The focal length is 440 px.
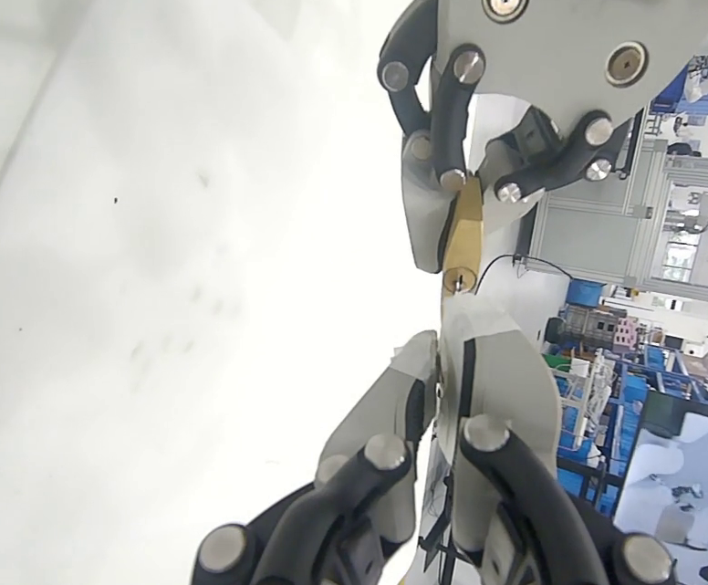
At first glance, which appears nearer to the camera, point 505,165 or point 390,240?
point 505,165

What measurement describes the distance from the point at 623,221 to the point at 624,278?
0.391 meters

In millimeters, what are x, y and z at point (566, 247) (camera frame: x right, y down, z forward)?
(1552, -337, 3021)

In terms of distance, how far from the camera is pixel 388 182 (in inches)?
14.83

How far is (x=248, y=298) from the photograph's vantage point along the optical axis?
10.94 inches

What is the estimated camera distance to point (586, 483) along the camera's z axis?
2.103m

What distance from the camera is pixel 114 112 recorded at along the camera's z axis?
19.9cm

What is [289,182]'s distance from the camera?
0.939 ft

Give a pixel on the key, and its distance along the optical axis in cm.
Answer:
(463, 245), 15.7 cm

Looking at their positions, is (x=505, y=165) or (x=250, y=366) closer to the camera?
(x=505, y=165)

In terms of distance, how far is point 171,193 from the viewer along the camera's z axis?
22.6 centimetres

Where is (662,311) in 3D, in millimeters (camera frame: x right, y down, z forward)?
(3784, 205, 4834)

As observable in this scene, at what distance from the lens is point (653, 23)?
0.114 m

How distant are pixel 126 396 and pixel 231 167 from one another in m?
0.131

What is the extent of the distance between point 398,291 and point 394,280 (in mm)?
15

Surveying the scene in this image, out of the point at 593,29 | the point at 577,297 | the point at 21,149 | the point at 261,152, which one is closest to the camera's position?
the point at 593,29

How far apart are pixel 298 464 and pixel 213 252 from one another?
0.637 feet

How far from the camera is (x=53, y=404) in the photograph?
200 millimetres
